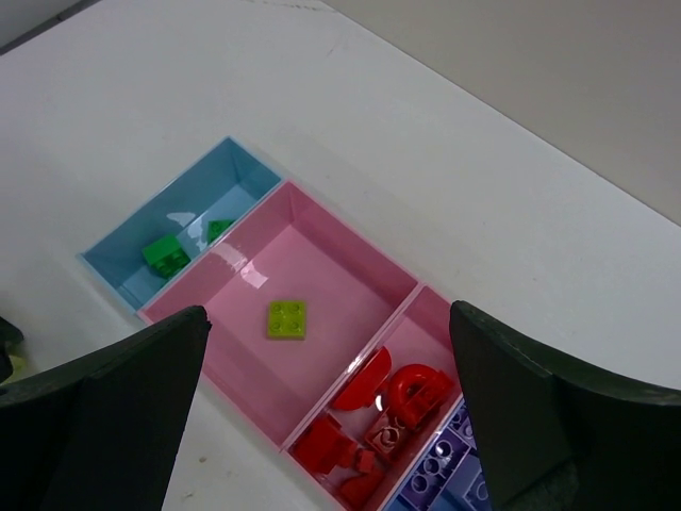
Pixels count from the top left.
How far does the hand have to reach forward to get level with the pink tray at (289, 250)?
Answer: About 7.6 inches.
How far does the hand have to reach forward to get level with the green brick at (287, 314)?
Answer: About 4.8 inches.
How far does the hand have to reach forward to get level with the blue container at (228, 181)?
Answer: About 10.1 inches.
